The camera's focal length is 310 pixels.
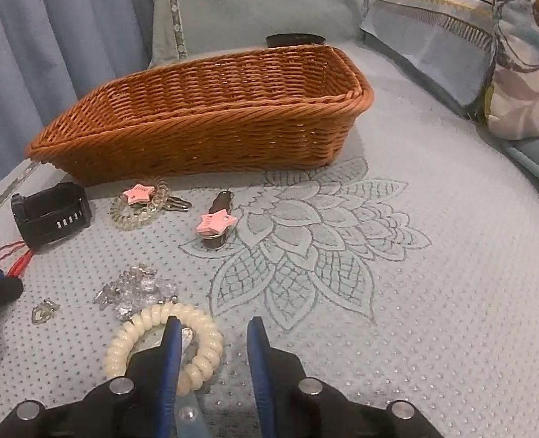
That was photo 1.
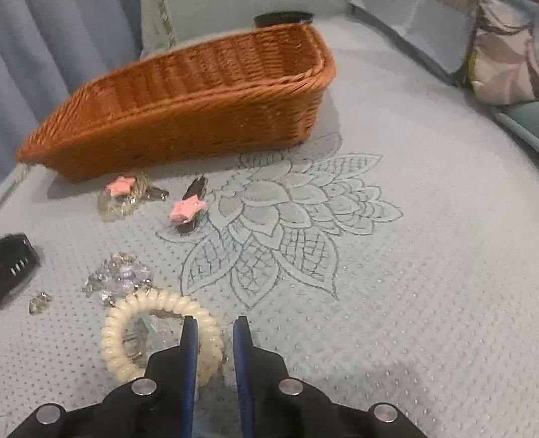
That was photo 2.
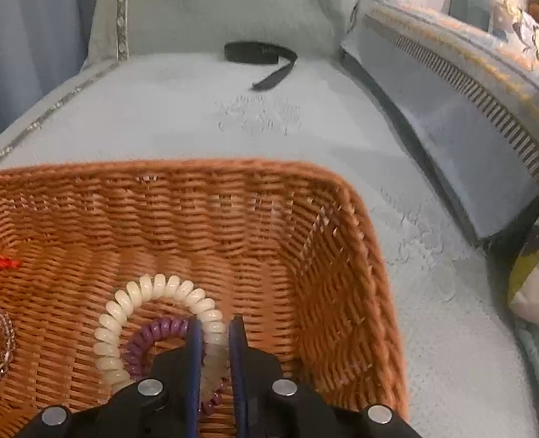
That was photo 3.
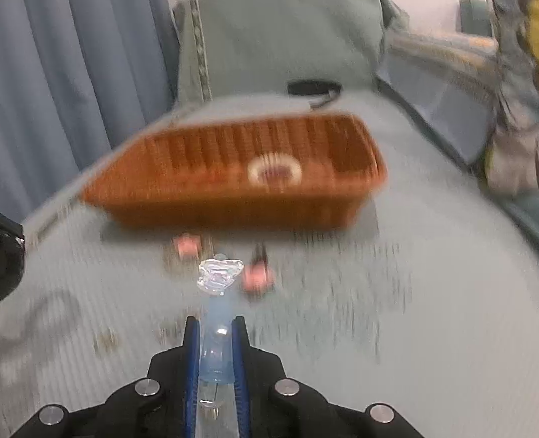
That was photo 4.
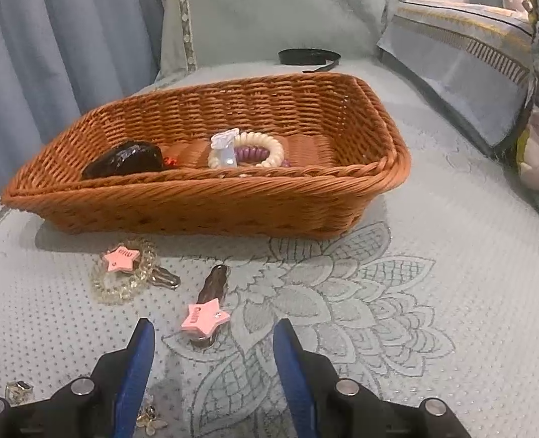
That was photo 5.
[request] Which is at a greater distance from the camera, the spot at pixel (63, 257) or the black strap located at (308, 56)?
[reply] The black strap located at (308, 56) is further away.
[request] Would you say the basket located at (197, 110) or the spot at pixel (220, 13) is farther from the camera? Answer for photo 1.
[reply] The spot at pixel (220, 13) is further away.
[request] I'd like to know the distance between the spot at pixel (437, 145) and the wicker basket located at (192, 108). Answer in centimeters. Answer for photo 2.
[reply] 19.1cm
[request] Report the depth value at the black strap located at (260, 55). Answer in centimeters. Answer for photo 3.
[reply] Roughly 69.2cm from the viewpoint.
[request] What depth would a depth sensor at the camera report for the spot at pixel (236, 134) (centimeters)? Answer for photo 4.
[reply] It's 39.2cm away.
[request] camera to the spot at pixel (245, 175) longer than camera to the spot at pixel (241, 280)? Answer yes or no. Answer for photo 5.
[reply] no
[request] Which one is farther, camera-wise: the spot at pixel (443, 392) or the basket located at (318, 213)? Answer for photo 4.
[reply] The basket located at (318, 213) sits farther back.
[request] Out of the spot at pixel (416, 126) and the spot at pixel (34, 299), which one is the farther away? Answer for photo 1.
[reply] Probably the spot at pixel (416, 126).
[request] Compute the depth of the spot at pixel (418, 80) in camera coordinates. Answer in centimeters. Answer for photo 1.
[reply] Somewhere near 49.3cm.
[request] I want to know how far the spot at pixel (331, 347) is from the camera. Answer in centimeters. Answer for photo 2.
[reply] 12.3cm or so.
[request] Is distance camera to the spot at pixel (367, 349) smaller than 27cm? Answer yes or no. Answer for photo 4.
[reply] yes
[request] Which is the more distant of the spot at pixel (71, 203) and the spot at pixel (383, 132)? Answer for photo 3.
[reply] The spot at pixel (383, 132) is deeper.
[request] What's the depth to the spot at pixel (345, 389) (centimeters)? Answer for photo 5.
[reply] 7.6cm or so.
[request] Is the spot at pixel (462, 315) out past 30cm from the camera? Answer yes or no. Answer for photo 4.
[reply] no
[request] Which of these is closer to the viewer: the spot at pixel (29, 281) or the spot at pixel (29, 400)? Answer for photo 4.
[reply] Looks like the spot at pixel (29, 400).
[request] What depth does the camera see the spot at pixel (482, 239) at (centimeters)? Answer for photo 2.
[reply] It's about 15.5cm away.
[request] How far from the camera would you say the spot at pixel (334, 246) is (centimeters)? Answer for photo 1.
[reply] The depth is 17.1cm.
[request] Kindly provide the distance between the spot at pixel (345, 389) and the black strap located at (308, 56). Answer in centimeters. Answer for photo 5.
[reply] Roughly 90.3cm.
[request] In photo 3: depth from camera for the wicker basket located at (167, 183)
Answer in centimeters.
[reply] Roughly 18.4cm.
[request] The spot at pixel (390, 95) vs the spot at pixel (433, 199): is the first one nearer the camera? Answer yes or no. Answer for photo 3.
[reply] no
